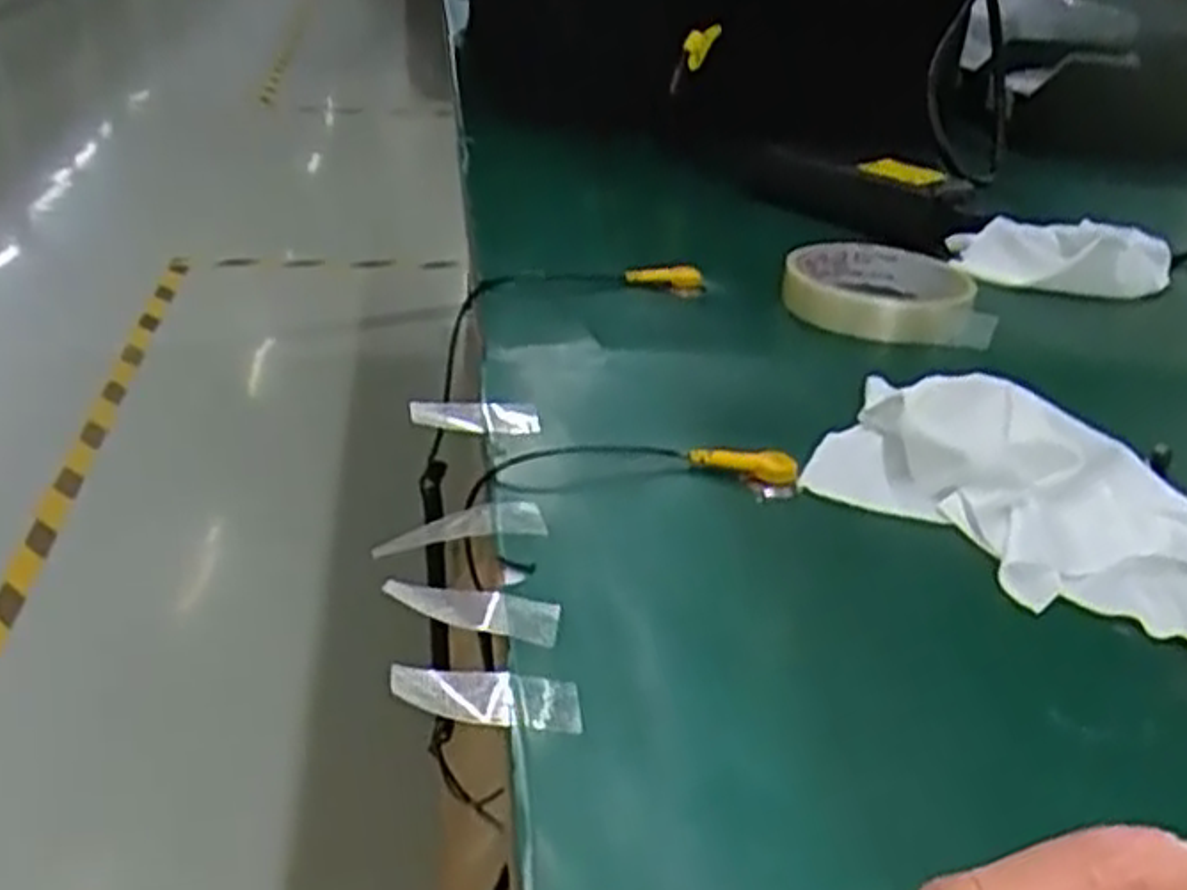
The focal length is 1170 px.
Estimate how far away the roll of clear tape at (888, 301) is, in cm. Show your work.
Endpoints: (781, 283), (996, 319)
True span ~ 11.4 cm
Span in the image = sqrt((996 - 781)**2 + (319 - 283)**2) = 218 px
Depth = focal length * true span / span in the image = 1170 * 11.4 / 218 = 61.2 cm
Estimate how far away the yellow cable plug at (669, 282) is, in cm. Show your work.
Endpoints: (624, 282), (704, 278)
True span ~ 4.3 cm
Span in the image = sqrt((704 - 624)**2 + (282 - 278)**2) = 80 px
Depth = focal length * true span / span in the image = 1170 * 4.3 / 80 = 62.9 cm
